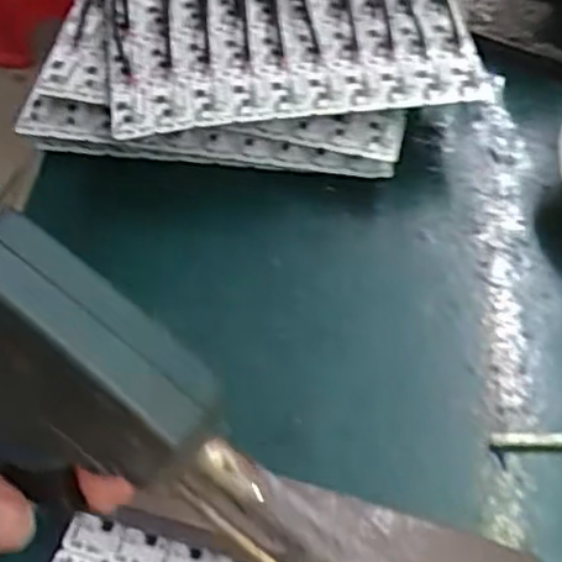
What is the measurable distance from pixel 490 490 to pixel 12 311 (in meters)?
0.237

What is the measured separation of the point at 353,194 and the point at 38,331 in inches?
10.46

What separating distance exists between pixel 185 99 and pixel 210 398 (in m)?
0.228

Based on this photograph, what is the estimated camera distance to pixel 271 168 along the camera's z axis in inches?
17.10

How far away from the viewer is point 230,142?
428mm

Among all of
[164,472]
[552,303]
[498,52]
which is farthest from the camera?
[498,52]

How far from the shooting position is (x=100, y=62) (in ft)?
1.414

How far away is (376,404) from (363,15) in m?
0.217

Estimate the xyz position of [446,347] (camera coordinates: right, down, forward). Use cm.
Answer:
(8.1, 3.2, 38.1)

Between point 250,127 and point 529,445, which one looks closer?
point 529,445

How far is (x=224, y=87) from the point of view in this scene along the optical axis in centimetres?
40.2

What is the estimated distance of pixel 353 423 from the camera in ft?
1.209

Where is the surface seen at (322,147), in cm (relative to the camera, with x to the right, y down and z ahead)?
(2.3, -7.1, 41.6)

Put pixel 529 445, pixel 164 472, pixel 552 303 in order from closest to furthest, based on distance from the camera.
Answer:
pixel 164 472, pixel 529 445, pixel 552 303

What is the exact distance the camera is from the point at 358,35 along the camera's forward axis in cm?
42.3

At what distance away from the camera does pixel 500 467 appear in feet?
1.173

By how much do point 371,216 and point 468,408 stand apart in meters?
0.118

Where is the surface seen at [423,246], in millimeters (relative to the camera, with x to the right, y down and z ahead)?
(76, -19, 417)

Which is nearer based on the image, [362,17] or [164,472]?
[164,472]

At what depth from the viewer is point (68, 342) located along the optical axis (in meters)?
0.197

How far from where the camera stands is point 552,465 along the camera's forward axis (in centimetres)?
35.6

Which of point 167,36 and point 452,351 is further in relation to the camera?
point 167,36
